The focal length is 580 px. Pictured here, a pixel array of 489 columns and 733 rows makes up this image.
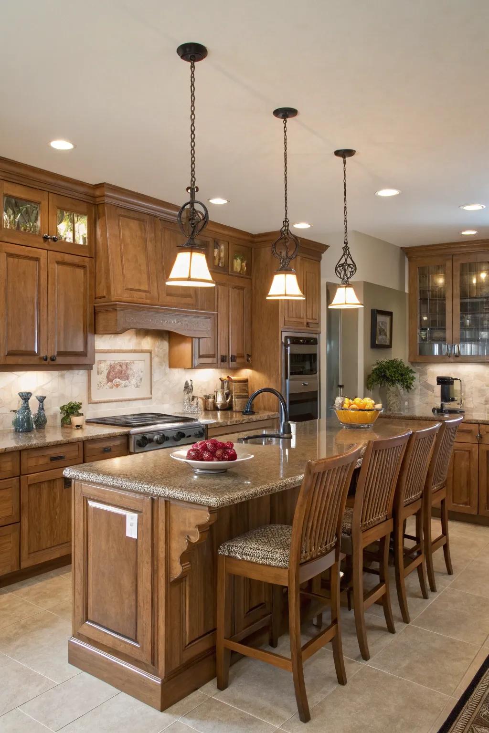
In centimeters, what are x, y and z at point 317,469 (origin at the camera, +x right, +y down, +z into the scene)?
(28, 39, 218)

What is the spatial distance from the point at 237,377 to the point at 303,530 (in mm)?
3910

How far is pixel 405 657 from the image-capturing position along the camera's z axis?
2.74 metres

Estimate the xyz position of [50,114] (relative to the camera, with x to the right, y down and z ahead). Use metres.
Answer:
(-1.02, -1.33, 3.04)

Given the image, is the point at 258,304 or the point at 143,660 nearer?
the point at 143,660

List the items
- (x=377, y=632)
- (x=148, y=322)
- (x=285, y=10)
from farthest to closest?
(x=148, y=322), (x=377, y=632), (x=285, y=10)

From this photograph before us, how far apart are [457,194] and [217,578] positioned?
3.60 metres

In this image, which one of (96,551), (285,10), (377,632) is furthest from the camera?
(377,632)

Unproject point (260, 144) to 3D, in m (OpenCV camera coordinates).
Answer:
(0.10, -1.33, 3.46)

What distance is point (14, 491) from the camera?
11.6 feet

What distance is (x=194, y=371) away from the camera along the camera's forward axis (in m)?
5.69

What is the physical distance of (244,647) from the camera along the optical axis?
2344 mm

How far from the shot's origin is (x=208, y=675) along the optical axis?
2500mm

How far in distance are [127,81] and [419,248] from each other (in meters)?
4.71

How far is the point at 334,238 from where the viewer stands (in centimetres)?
630

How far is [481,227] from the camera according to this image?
575cm

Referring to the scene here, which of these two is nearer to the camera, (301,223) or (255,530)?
(255,530)

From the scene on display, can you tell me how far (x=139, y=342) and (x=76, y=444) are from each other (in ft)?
4.75

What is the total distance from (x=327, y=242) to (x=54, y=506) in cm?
407

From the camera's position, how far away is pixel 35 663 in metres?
2.66

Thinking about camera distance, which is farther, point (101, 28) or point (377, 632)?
point (377, 632)

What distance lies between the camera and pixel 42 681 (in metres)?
2.51

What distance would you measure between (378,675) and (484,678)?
468 mm
